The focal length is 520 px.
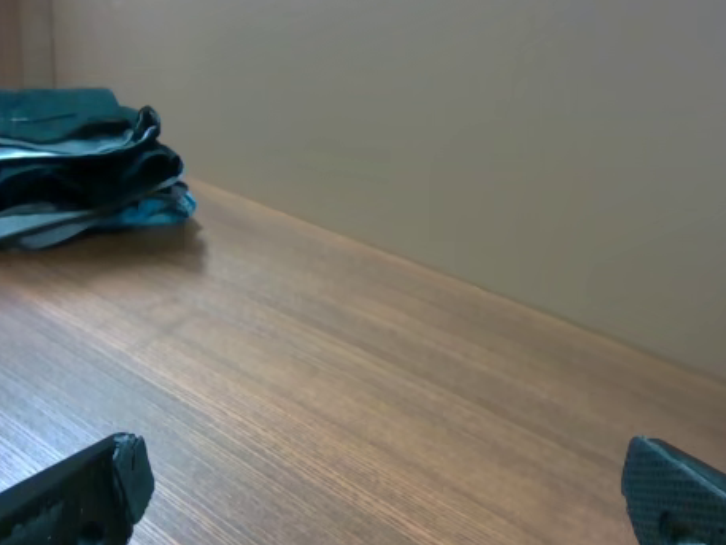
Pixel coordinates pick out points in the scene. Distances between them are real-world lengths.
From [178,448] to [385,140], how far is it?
44.5cm

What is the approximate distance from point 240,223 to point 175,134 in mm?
237

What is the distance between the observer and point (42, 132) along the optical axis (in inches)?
20.23

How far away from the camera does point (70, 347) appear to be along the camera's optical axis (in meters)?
0.409

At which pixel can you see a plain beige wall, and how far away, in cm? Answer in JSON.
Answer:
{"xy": [520, 146], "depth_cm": 57.1}

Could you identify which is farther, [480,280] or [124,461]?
[480,280]

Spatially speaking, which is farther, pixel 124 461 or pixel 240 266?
pixel 240 266

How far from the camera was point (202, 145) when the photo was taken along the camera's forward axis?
31.73 inches

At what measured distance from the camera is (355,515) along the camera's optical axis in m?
0.313

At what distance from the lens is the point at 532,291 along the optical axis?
0.617 meters

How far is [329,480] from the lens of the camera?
13.14 inches

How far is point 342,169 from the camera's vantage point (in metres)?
0.694

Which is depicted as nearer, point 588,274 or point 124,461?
point 124,461

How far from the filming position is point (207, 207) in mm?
730

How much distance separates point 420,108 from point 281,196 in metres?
0.252

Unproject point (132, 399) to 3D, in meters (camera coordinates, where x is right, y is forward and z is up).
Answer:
(-0.162, 0.370, -0.090)

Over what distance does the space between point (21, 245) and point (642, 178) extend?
0.632m

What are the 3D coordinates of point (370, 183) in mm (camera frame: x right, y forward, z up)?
(11, 681, 117)
